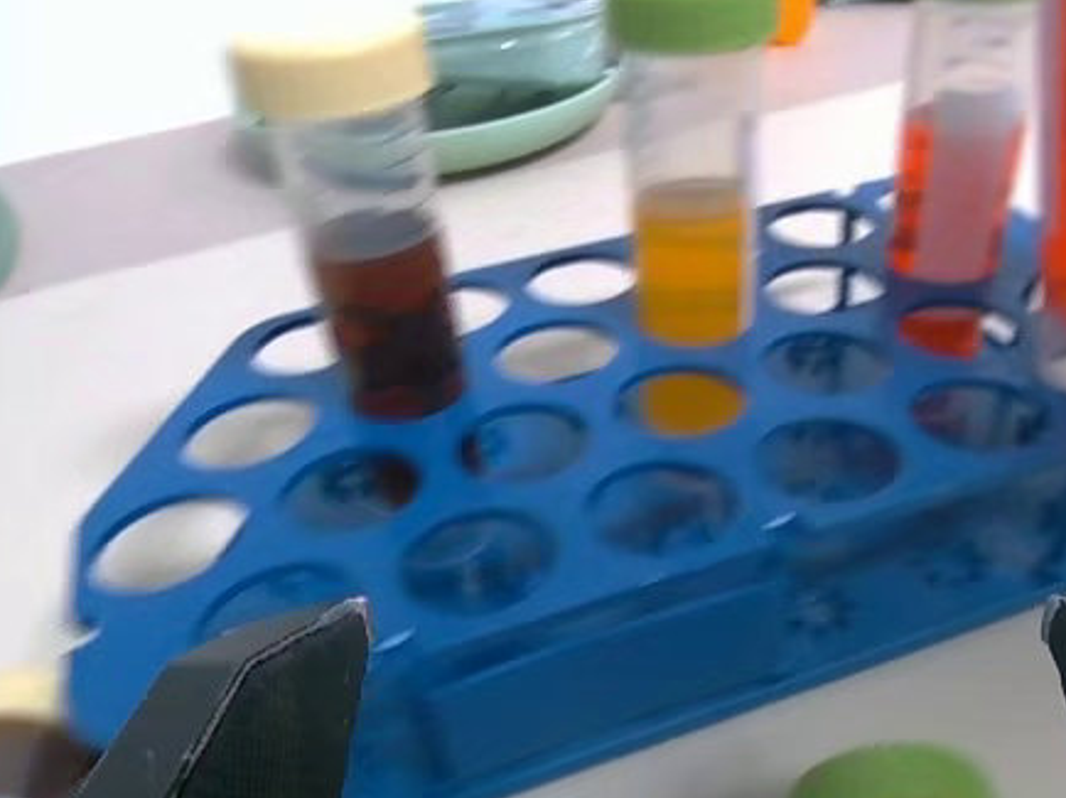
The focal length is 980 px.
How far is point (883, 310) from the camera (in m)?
0.234
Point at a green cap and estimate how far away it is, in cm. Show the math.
Pixel: (676, 3)
Edge pixels: (607, 3), (777, 3)
Span in the image = 777 - 607 = 170 px
Physical span ≈ 3.2 cm
Distance = focal length × physical span / span in the image = 980 × 3.2 / 170 = 18.4 cm
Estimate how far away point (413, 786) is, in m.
0.189
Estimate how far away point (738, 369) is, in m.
0.219
